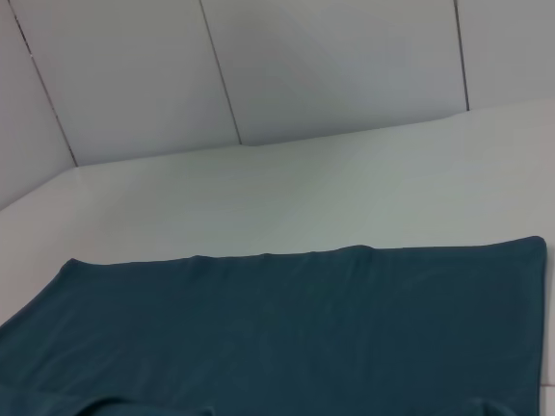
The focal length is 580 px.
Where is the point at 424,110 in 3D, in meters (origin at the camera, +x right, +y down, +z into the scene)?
(0.227, -0.151, 0.902)

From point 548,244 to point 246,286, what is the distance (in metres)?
0.278

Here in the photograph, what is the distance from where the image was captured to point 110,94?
42.83 inches

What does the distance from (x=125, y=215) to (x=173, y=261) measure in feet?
0.732

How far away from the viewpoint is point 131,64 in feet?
3.411

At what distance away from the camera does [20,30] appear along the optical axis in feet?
3.584

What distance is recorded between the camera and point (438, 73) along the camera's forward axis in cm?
87.0

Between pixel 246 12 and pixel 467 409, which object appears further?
pixel 246 12

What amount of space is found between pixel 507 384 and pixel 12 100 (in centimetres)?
99.0

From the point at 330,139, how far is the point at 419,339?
0.554 m

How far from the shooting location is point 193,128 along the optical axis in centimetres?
106.0

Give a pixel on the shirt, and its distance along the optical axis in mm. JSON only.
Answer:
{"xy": [309, 330], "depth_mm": 478}

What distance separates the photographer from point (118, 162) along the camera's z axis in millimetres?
1148

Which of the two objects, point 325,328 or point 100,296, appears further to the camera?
point 100,296

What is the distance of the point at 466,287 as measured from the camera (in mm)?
476

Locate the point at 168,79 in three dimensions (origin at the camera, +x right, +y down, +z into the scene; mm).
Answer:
(-192, -226, 1029)

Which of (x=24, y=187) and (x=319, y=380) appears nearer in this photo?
(x=319, y=380)

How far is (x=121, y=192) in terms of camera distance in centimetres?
96.2
